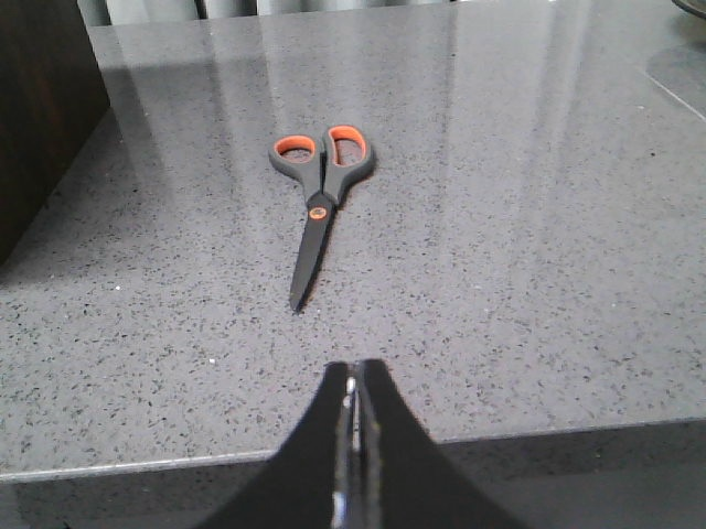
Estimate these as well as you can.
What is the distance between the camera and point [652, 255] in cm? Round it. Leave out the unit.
31
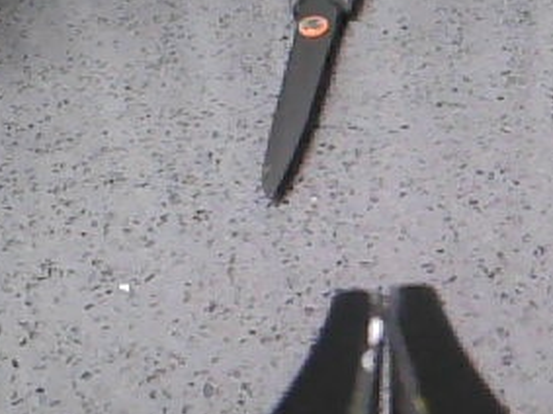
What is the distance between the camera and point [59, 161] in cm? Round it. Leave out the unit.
31
